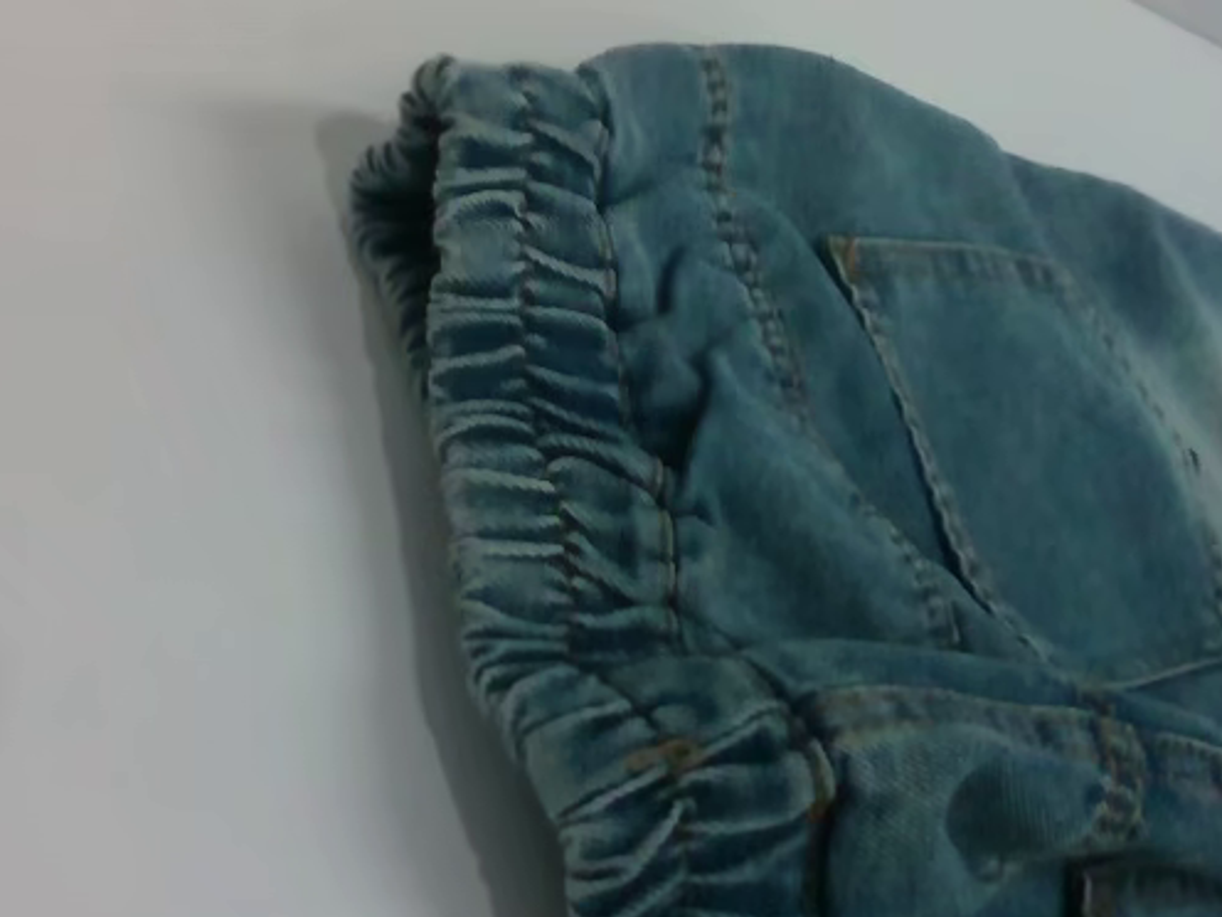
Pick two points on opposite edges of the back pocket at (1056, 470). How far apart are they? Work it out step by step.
True size ≈ 12.6 cm
Edges: (970, 247), (1139, 682)
Size in the image = √((1139 − 970)² + (682 − 247)²) = 467 px
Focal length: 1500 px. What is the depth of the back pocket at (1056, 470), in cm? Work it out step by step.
Distance = focal length × true size / size in the image = 1500 × 12.6 / 467 = 40.5 cm
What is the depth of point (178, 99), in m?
0.288
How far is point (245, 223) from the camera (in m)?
0.294
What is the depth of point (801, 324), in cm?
36.1
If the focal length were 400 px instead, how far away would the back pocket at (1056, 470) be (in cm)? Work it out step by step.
Distance = focal length × true size / size in the image = 400 × 12.6 / 467 = 10.8 cm
